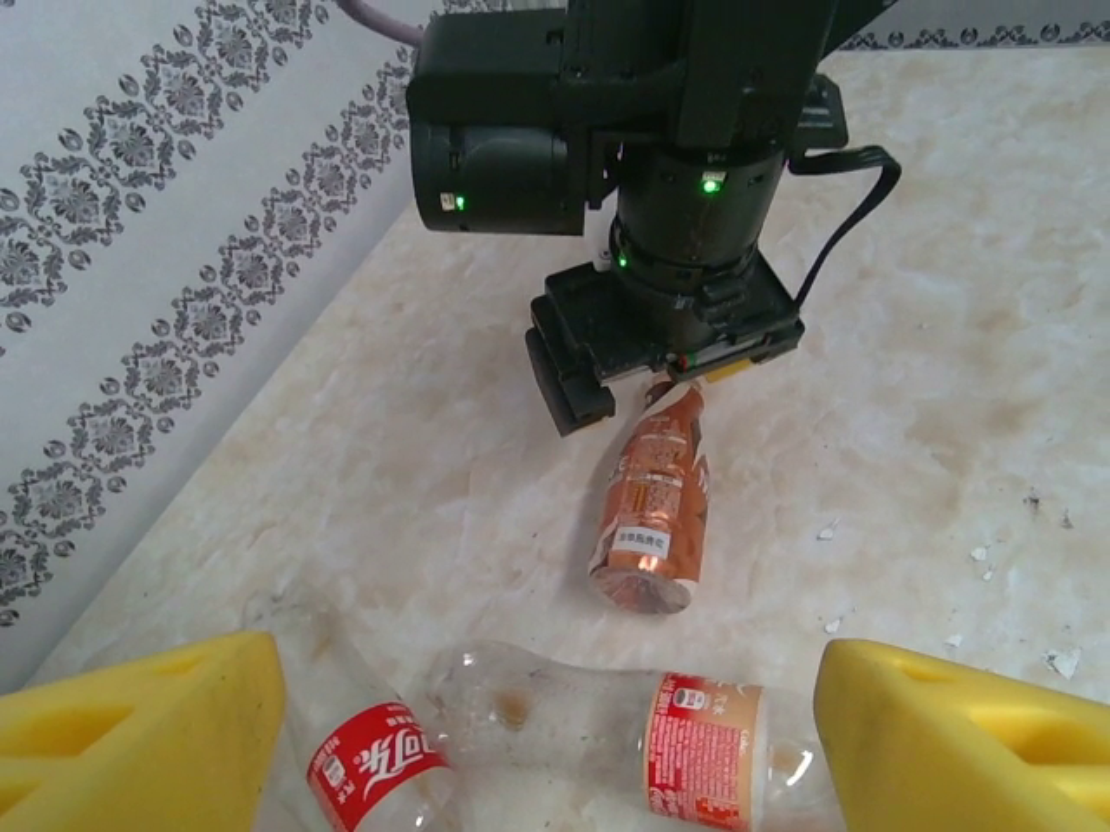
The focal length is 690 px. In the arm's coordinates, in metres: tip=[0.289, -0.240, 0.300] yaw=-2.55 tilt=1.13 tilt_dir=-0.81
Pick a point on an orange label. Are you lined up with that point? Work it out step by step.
Orange label: pixel (694, 747)
Where the gripper would land, going straight down: below the image
Error right in the image ≈ -0.012 m
Error up in the image ≈ 0.033 m
Image right, in the arm's axes = (cos(yaw), sin(yaw)) = (cos(-2.55), sin(-2.55)) = (-0.830, -0.558)
Image up, in the arm's axes = (-sin(yaw), cos(yaw)) = (0.558, -0.830)
Move = error right · image right + error up · image up = -0.012 · (-0.830, -0.558) + 0.033 · (0.558, -0.830) = (0.028, -0.021) m
New position = tip + move = (0.289, -0.240) + (0.028, -0.021) = (0.317, -0.261) m
Length of the move = √(0.028² + (-0.021)²) = 0.035 m
Lined up (within 0.02 m)? 0.035 ≥ 0.02, so no
